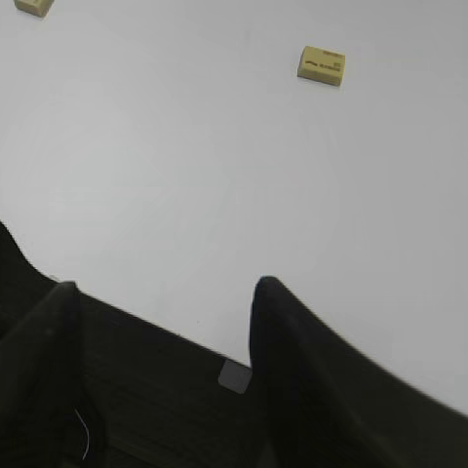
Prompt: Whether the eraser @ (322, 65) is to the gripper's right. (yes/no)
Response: Yes

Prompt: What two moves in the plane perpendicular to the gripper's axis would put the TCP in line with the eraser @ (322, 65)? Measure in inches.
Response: 4.7 in to the right, then 1.0 in up

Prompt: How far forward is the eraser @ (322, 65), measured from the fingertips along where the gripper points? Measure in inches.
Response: Approximately 10.7 in

